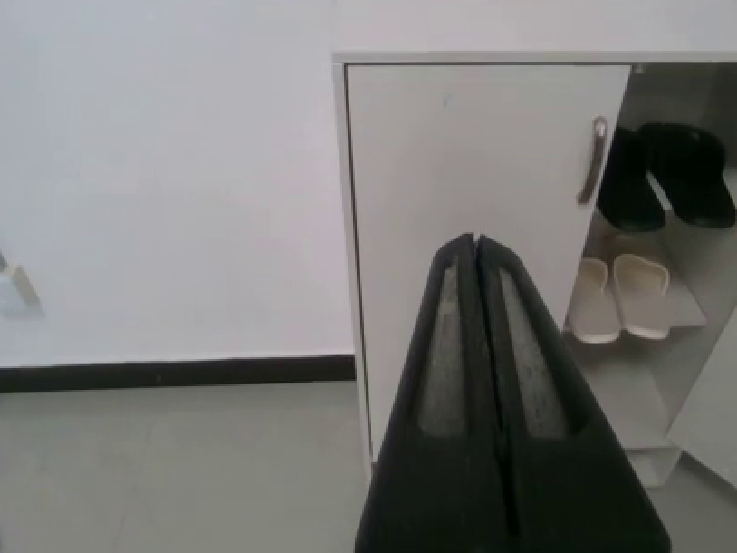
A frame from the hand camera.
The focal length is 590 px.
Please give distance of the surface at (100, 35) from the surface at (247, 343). That's roughly 561 mm.
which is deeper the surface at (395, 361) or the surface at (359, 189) The surface at (395, 361) sits farther back.
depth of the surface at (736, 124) Somewhere near 719 mm.
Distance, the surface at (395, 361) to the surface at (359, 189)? I get 251 mm.
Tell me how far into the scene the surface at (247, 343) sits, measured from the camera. 1108 mm, roughly.
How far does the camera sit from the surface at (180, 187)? Around 883 mm.
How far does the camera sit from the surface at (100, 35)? 741 mm.
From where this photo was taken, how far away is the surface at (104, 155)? 849 mm or so.
